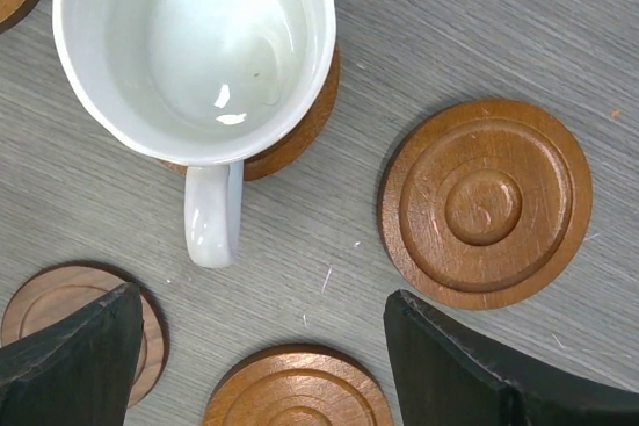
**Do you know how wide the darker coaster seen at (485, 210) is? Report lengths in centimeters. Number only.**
10.9

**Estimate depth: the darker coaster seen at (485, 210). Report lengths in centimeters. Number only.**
26.1

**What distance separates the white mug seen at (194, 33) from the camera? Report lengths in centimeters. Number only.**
23.6

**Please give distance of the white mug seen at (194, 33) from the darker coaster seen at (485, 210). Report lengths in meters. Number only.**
0.171

